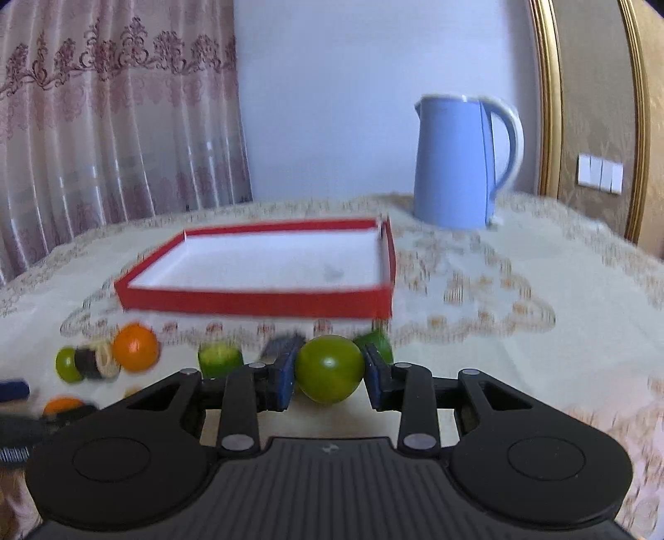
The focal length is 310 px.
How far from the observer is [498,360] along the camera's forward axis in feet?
0.697

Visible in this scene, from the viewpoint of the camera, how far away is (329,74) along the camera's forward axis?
0.997 m

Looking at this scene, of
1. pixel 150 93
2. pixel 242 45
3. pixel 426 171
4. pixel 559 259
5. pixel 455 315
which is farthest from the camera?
pixel 242 45

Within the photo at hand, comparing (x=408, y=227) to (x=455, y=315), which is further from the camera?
(x=408, y=227)

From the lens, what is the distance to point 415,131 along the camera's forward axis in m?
0.976

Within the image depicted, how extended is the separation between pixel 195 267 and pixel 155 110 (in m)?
0.871

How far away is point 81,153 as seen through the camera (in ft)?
2.280

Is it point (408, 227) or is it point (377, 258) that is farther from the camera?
point (408, 227)

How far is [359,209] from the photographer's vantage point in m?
0.598

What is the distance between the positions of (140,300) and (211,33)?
51.00 inches

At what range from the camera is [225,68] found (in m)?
1.118

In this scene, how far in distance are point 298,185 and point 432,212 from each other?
880mm

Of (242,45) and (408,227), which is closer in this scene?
(408,227)

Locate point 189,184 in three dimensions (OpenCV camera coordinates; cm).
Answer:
(-57.0, -37.6, 114.3)

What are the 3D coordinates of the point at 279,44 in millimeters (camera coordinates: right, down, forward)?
(-205, -948, 1003)

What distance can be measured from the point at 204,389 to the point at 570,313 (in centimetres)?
33.2

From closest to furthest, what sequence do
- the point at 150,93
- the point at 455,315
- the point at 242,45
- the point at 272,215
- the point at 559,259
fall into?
the point at 455,315, the point at 559,259, the point at 272,215, the point at 150,93, the point at 242,45

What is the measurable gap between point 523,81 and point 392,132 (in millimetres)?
516

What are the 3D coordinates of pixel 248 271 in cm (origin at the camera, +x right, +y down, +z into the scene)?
(-9.9, -0.6, 37.5)

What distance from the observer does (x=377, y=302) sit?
262mm

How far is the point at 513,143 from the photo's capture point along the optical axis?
0.388 meters

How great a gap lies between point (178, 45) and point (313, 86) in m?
0.610

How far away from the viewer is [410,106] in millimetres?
939
